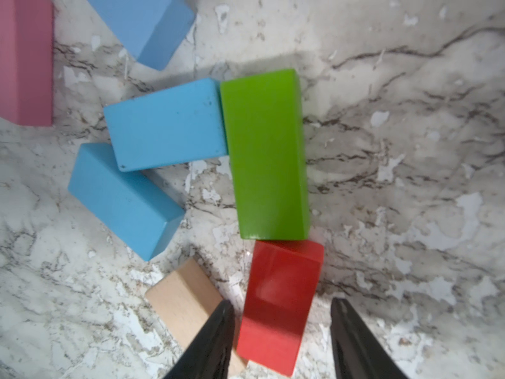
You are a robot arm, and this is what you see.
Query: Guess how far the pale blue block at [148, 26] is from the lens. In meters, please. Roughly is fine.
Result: about 0.08 meters
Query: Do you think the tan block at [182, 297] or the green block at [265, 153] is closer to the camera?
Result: the green block
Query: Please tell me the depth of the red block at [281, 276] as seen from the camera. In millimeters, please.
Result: about 90 millimeters
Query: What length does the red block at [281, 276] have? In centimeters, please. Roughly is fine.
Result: about 6 centimeters
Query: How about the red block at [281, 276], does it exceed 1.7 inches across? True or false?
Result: false
